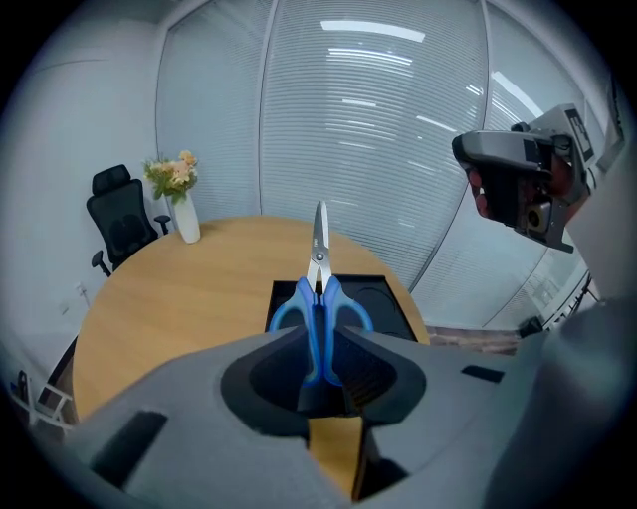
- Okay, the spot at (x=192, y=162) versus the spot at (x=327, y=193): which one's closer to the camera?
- the spot at (x=192, y=162)
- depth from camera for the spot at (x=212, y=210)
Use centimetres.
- 95 centimetres
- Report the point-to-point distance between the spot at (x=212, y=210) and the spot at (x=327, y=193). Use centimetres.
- 86 centimetres
